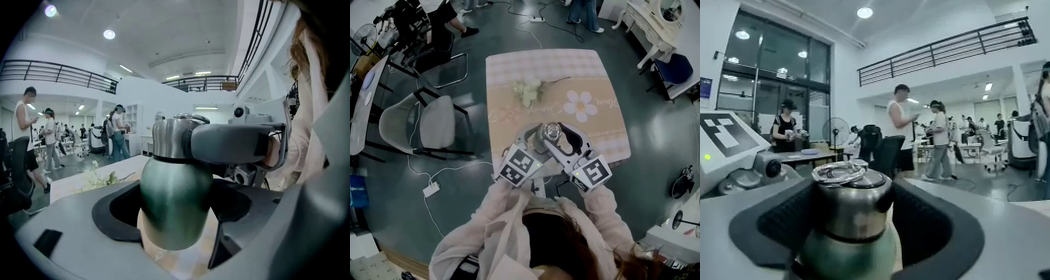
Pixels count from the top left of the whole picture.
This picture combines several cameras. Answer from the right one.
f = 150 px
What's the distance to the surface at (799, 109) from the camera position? 4.30 m.
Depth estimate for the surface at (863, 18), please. 4.49 m.
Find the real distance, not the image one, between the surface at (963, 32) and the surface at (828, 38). 4.68 m.
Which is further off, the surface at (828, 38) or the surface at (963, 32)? The surface at (828, 38).
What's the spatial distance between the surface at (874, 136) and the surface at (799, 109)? 2.83 m.
